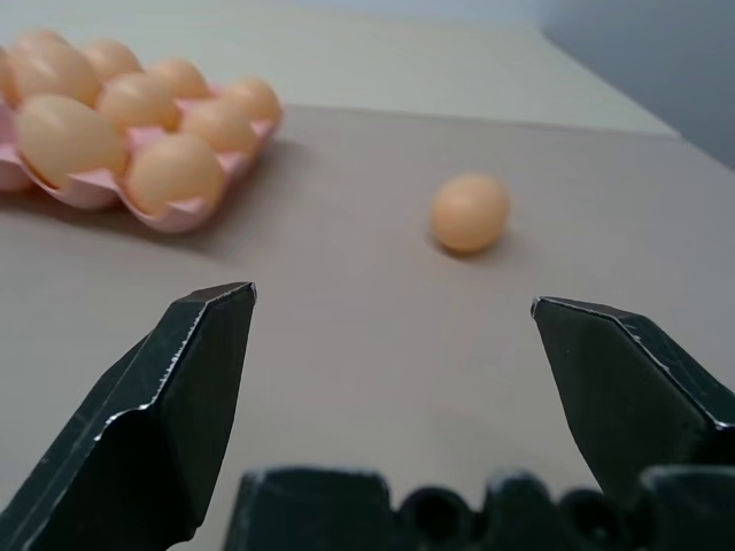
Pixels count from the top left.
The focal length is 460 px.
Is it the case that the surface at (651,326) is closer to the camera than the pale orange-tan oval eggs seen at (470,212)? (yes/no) yes
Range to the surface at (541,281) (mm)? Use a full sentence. Relative to the camera, the surface at (541,281) sits at a depth of 232mm.
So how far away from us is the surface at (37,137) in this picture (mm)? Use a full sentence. The camera sees the surface at (37,137) at a depth of 210mm.
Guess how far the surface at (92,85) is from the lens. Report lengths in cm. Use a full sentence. In camera coordinates, the surface at (92,85) has a depth of 27.1cm.
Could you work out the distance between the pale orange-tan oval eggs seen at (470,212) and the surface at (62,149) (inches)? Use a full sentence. The vector from the pale orange-tan oval eggs seen at (470,212) to the surface at (62,149) has a length of 7.8in.
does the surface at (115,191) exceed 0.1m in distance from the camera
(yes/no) yes
